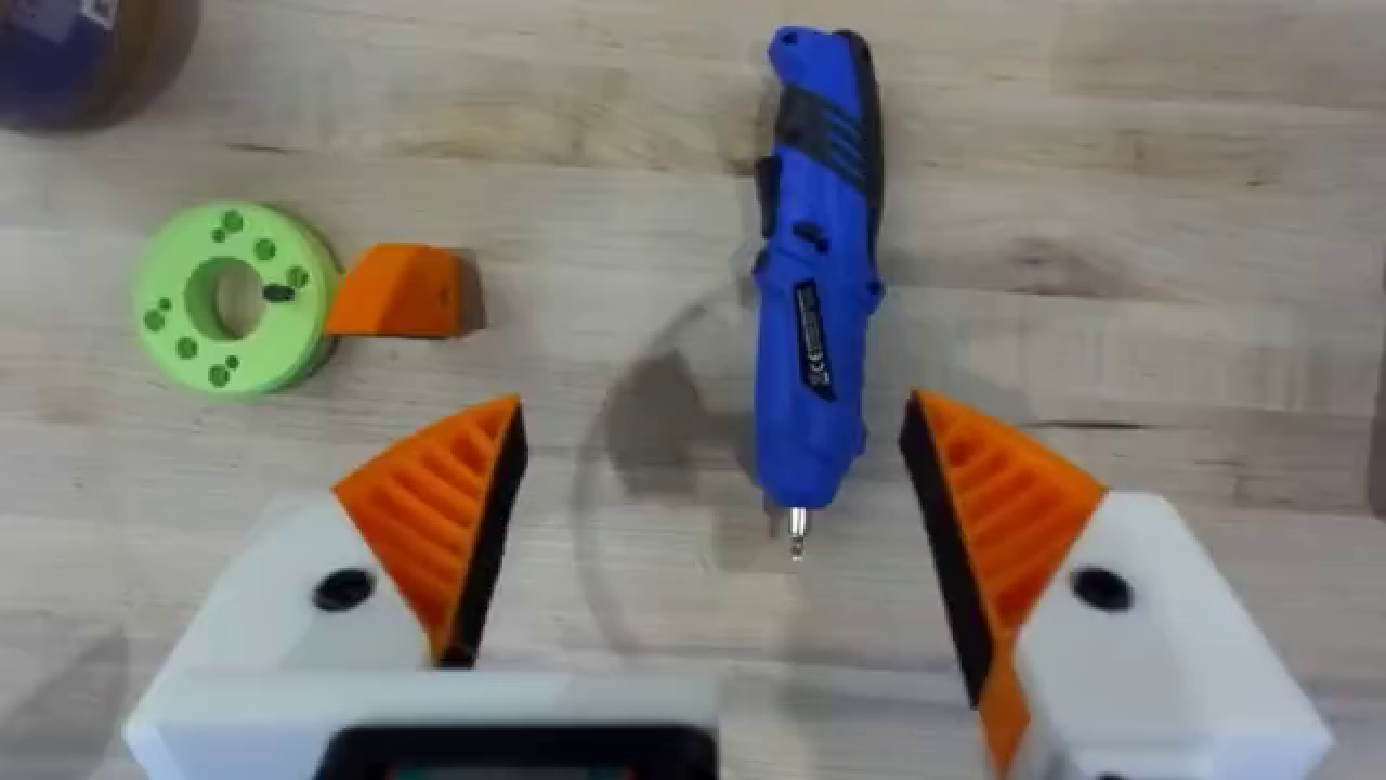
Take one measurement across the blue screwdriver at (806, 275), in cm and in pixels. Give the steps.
Actual size ≈ 5.2 cm
Opposite edges: (754, 275), (878, 275)
Size in the image = 878 - 754 = 124 px
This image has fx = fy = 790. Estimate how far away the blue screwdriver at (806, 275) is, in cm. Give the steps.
Depth = focal length × actual size / size in the image = 790 × 5.2 / 124 = 33.1 cm
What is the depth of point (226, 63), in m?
0.369
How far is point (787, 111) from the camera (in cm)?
33.3
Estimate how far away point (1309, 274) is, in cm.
36.0
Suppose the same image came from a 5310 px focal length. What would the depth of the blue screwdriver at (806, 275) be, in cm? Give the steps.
Depth = focal length × actual size / size in the image = 5310 × 5.2 / 124 = 222.7 cm
